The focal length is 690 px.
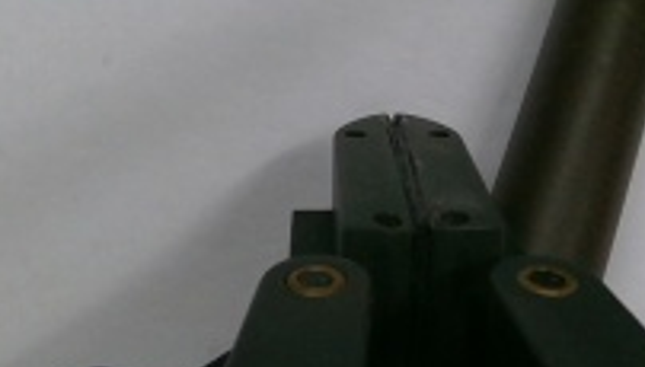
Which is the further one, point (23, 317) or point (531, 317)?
point (23, 317)

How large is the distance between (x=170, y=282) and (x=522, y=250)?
5.3 centimetres

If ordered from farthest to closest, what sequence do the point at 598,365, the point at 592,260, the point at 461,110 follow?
1. the point at 461,110
2. the point at 592,260
3. the point at 598,365

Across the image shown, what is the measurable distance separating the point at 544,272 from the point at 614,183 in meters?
0.04

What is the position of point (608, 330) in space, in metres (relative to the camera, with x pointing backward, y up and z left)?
(-0.060, -0.013, -0.025)

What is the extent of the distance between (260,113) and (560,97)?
4.8 cm

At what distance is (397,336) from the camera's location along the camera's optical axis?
71 millimetres

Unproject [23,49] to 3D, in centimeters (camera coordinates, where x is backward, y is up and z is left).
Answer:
(-11.7, 2.3, 5.0)

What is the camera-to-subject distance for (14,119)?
4.49 inches

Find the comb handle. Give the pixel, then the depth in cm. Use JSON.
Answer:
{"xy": [598, 113], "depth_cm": 10.5}

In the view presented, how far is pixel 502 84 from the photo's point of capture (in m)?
0.12

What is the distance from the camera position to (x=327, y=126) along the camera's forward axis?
0.12 m

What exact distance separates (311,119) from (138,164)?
0.03 metres

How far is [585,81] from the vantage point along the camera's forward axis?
0.11m

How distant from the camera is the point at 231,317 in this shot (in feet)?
0.35

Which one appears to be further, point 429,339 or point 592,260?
point 592,260

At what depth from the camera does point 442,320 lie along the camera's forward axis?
70 mm

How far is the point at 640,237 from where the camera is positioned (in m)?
0.11
